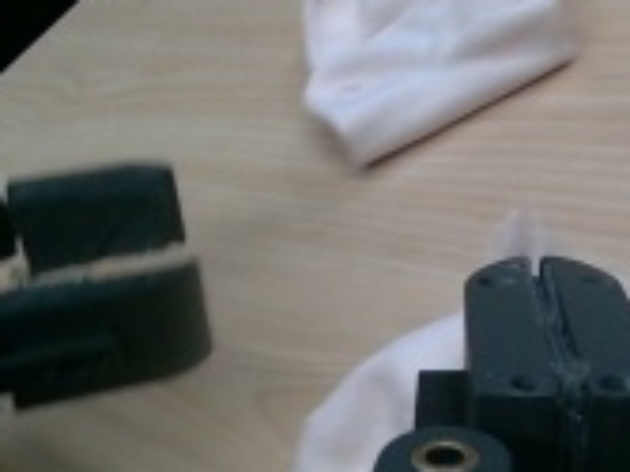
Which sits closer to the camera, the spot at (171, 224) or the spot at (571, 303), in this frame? The spot at (571, 303).
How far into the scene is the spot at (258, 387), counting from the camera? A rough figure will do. About 237 millimeters.
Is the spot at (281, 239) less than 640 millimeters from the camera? Yes.
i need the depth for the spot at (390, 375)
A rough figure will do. About 193 millimeters.
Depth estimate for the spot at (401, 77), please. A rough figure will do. About 283 millimeters.
